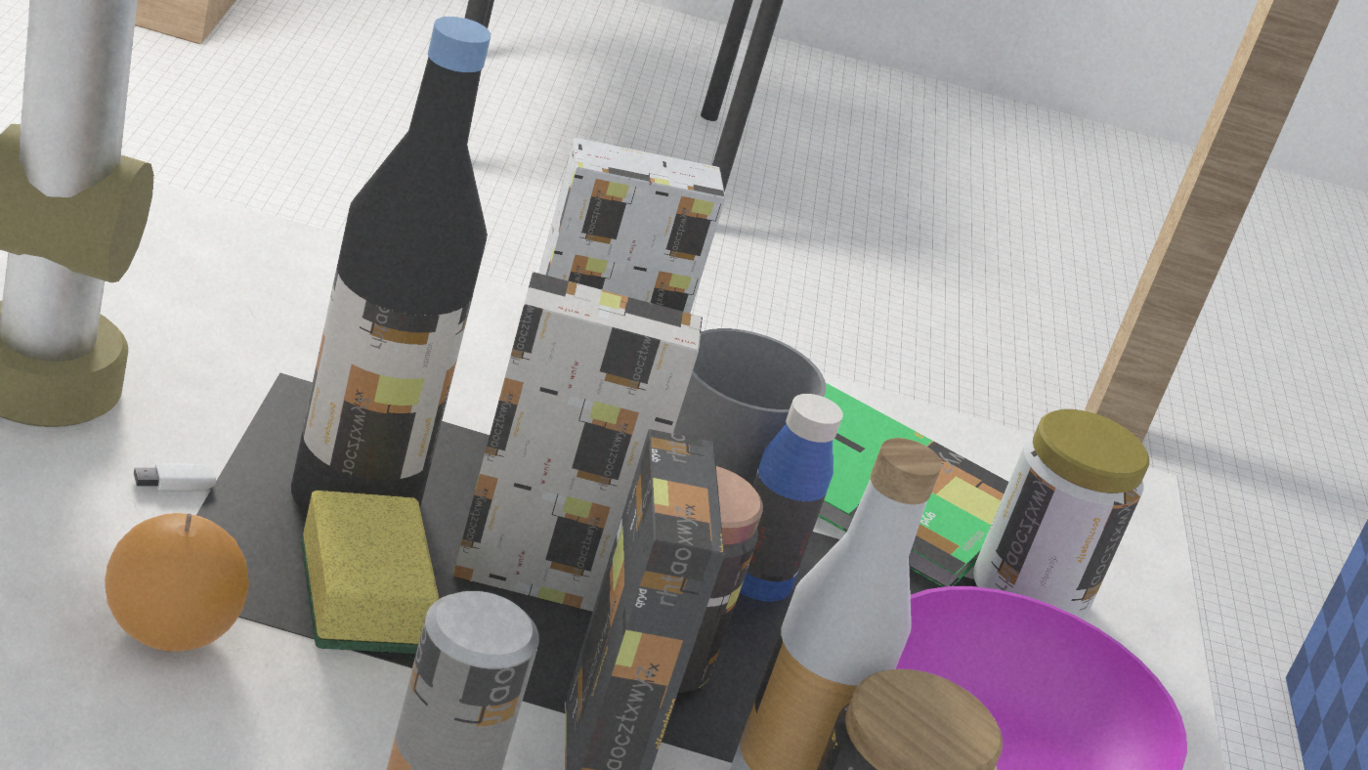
<question>Compute the depth of the bottle near [791, 494] in camera coordinates.
a: 1.279 metres
b: 0.740 metres
c: 2.210 metres</question>
<answer>a: 1.279 metres</answer>
<question>Pixel [1228, 439] is how far from the camera?
a: 3.037 metres
b: 1.392 metres
c: 14.468 metres
d: 6.629 metres</question>
<answer>a: 3.037 metres</answer>
<question>Kindly provide the distance between the sponge near [366, 572] and pixel [739, 607].
a: 0.141 metres
b: 0.239 metres
c: 0.083 metres
d: 0.049 metres</question>
<answer>b: 0.239 metres</answer>
<question>How far is the sponge near [366, 572] from where the picture was taken?
a: 1.180 metres
b: 0.581 metres
c: 0.408 metres
d: 0.828 metres</question>
<answer>a: 1.180 metres</answer>
<question>Give the 3D distance separating the box near [572, 437] and the bottle near [791, 494].
a: 0.325 metres
b: 0.218 metres
c: 0.147 metres</question>
<answer>c: 0.147 metres</answer>
